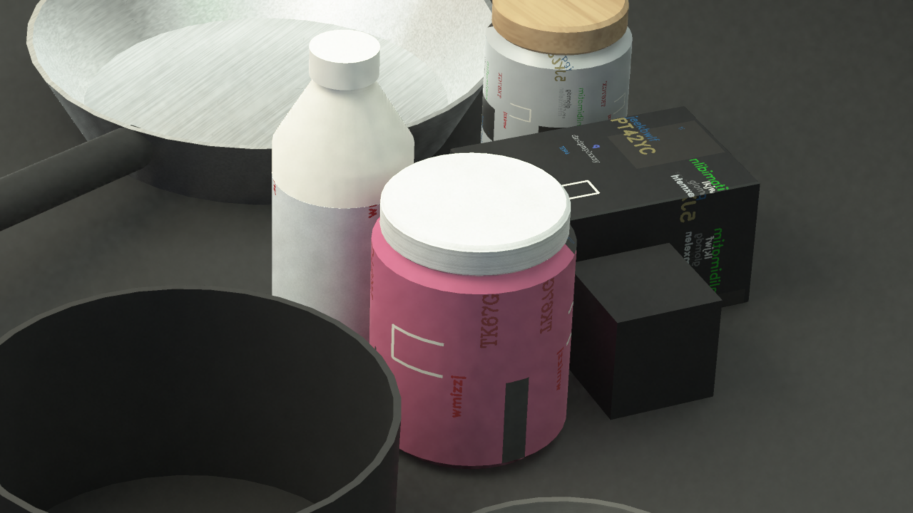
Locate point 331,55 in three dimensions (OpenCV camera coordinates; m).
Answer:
(-0.053, -0.084, 1.264)

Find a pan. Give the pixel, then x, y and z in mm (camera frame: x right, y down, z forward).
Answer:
[225,87], at (-119, -87, 1547)

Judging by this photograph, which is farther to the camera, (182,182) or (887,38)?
(887,38)

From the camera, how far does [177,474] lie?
125.9 centimetres

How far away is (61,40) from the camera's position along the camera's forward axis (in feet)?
5.034

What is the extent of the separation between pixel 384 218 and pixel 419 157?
240 millimetres

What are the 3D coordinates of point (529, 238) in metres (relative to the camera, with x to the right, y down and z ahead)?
(0.030, -0.007, 1.223)

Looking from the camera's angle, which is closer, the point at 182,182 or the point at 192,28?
the point at 182,182

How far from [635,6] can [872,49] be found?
132mm

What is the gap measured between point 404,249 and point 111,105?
342 millimetres

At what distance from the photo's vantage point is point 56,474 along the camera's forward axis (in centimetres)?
123.1

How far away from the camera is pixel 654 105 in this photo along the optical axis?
1553mm

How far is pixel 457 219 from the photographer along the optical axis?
1.233 meters

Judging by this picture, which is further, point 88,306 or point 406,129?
point 406,129

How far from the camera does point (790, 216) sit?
4.798ft

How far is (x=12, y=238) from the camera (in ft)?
4.667

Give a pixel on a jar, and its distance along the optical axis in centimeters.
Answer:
(474, 306), 122.5 centimeters

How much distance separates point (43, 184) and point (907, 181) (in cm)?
43.3

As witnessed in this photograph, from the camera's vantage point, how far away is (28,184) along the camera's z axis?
4.428 ft
